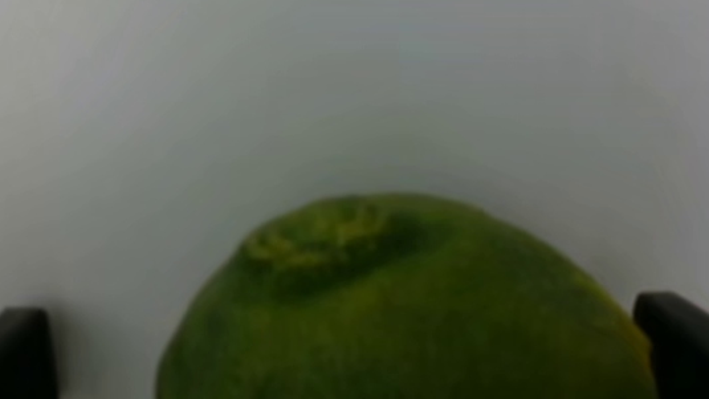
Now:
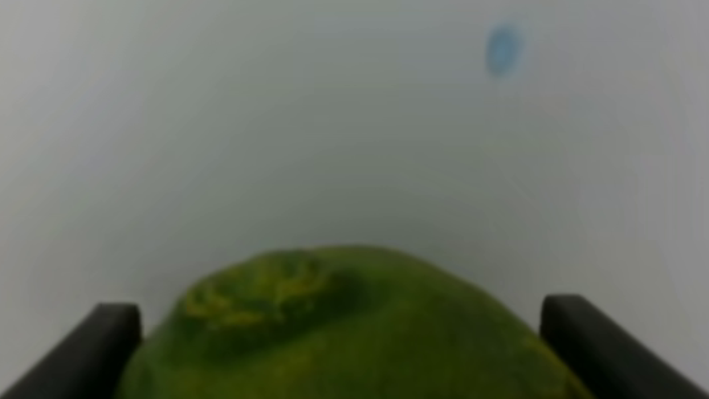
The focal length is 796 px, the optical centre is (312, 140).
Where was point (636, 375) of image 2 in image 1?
on the gripper
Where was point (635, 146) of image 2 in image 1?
out of view
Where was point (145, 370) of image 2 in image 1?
on the gripper
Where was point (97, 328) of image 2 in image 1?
on the gripper
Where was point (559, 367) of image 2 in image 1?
on the gripper
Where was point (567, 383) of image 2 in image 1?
on the gripper
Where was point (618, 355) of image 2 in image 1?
on the gripper
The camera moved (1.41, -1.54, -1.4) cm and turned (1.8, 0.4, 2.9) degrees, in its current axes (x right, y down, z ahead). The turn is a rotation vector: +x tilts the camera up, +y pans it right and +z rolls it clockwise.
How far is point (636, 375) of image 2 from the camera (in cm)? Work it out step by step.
Same point in image 1: it moves with the camera, so can't triangulate
Estimated depth ≈ 9.2 cm
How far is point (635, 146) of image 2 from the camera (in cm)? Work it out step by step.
Same point in image 1: out of view, so can't triangulate
Estimated depth ≈ 16.8 cm
